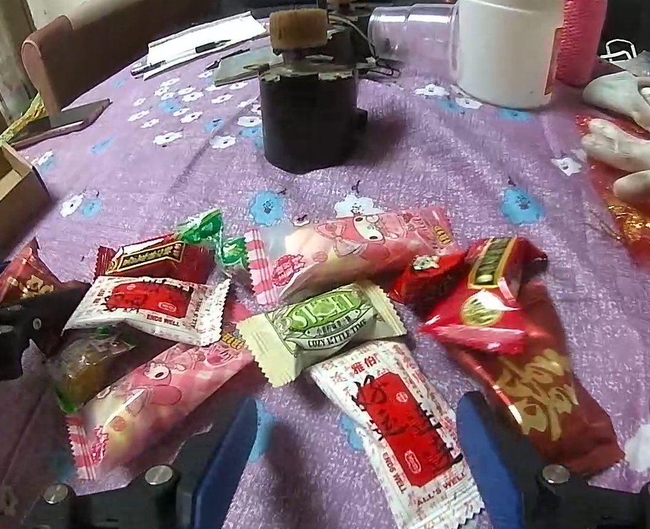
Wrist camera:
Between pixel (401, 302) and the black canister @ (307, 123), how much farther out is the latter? 2.3 in
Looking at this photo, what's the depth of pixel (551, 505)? 2.2 in
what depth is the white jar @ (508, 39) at 8.5 in
